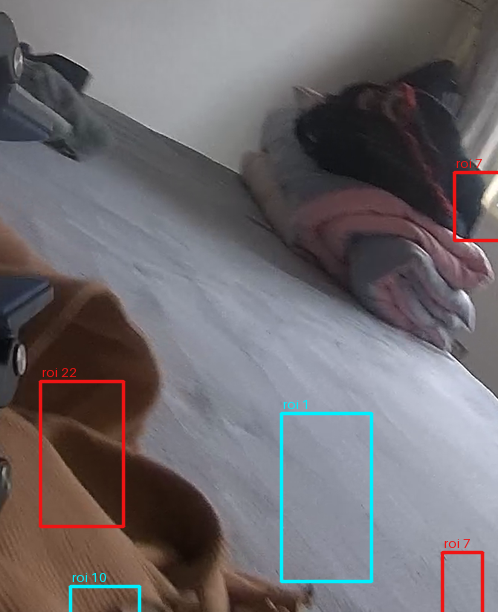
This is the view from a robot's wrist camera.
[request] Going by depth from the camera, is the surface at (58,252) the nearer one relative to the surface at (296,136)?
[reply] yes
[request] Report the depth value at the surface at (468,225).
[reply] 137 cm
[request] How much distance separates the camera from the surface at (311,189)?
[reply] 123 cm
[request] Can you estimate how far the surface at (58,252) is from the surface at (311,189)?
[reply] 80 cm
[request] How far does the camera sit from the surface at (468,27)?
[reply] 247 cm
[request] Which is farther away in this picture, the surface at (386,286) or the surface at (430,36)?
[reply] the surface at (430,36)
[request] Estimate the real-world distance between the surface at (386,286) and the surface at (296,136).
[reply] 47 cm
